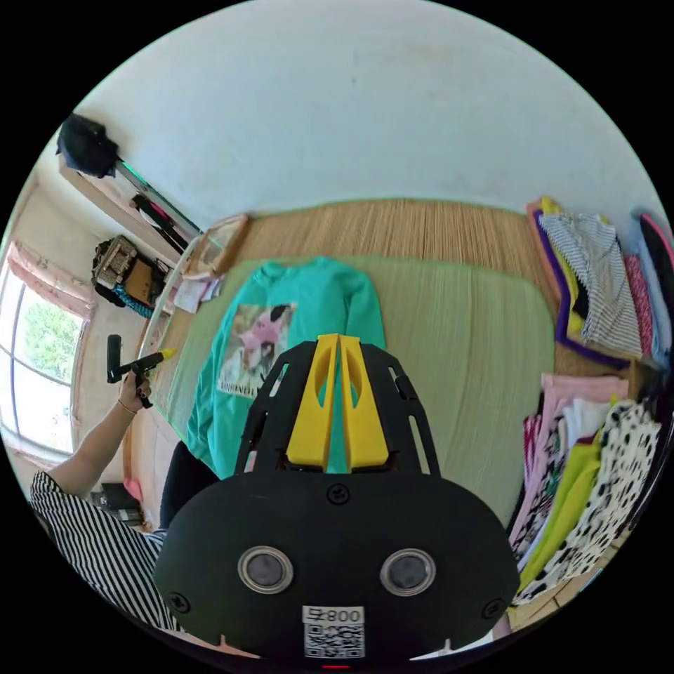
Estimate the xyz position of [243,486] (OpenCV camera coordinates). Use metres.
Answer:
(-0.028, 0.042, 0.044)

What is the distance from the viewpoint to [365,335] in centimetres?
39.0

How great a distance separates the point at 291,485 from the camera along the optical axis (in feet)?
0.152

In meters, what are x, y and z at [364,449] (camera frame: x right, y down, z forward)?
(0.009, 0.037, 0.062)

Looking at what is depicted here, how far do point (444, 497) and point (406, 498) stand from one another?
12mm

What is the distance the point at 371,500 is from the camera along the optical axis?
0.043 m

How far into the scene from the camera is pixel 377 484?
0.154 ft

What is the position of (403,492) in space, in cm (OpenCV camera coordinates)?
(1.8, 4.2, 4.4)

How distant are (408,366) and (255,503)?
0.350 metres

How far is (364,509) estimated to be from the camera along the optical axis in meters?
0.041

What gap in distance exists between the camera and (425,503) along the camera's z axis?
0.041m

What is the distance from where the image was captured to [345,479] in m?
0.049

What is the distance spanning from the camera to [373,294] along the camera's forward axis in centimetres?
41.0

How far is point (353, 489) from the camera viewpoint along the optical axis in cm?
4.6

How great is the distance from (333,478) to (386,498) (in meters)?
0.016
